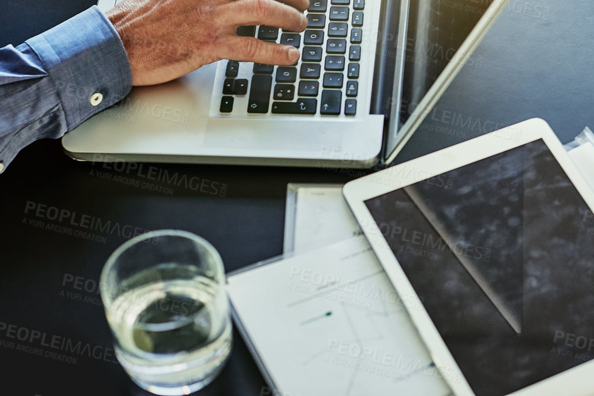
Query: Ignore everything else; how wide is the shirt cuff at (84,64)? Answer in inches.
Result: 2.6 in
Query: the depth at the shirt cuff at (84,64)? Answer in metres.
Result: 0.916 m
